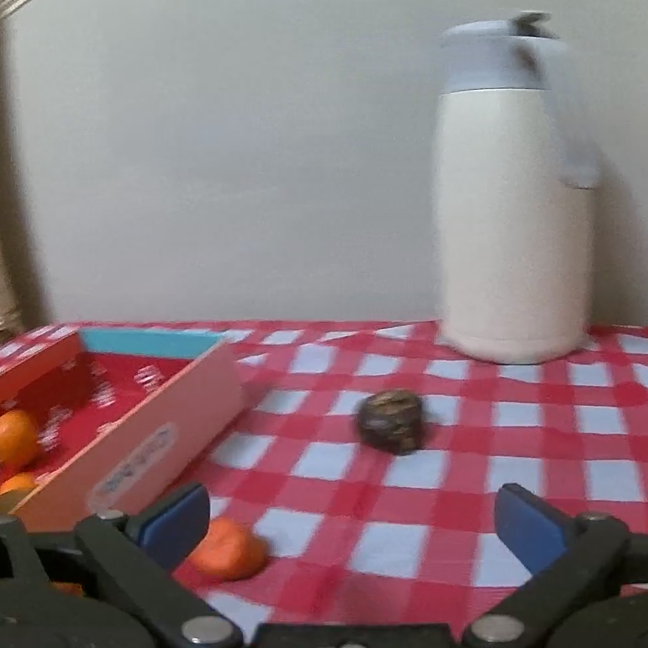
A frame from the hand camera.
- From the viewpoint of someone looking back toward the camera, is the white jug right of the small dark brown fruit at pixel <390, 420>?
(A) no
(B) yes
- (A)
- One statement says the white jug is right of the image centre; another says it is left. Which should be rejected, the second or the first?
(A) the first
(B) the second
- (B)
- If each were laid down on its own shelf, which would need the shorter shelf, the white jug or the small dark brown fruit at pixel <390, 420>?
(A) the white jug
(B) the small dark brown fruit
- (B)
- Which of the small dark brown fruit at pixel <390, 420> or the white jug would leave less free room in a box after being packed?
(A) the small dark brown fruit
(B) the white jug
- (B)
